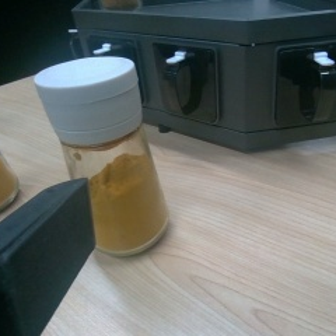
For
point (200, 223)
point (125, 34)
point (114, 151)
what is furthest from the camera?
point (125, 34)

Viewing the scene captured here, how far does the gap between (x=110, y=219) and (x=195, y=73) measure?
0.18 metres

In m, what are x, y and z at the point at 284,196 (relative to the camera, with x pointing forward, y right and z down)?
(0.280, 0.112, 0.028)

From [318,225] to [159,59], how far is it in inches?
9.74

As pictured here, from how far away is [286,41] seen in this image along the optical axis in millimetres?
266

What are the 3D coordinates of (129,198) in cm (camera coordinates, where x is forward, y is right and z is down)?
(21.8, -2.6, 2.1)

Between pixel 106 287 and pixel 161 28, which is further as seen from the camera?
pixel 161 28

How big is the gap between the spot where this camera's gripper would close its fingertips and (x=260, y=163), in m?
0.24

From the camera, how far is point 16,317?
0.07 m

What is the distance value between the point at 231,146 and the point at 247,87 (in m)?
0.08

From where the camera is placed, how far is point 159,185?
0.24 meters

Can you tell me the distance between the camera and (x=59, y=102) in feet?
0.60

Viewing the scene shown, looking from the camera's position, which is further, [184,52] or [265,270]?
[184,52]

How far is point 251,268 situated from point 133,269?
0.295 ft

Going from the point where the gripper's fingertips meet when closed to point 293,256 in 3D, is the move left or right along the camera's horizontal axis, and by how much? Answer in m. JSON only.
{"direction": "right", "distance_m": 0.072}

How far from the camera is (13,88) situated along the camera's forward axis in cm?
70.4

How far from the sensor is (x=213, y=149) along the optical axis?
14.67 inches

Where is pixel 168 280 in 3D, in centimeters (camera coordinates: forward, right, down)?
(22.6, 0.1, 8.3)

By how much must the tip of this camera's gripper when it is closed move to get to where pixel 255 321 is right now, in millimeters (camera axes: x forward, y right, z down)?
(77, 31, 91)

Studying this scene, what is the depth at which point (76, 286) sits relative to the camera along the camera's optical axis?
0.777ft

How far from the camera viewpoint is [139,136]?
0.21 metres

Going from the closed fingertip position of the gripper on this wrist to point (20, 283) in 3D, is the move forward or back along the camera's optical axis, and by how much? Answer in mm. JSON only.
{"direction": "back", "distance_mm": 44}

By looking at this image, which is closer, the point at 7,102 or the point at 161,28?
the point at 161,28

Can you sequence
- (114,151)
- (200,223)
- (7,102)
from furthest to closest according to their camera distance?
1. (7,102)
2. (200,223)
3. (114,151)

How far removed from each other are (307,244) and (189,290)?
0.326 feet

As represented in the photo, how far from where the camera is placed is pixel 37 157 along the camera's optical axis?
0.42 meters

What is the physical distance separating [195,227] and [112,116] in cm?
12.7
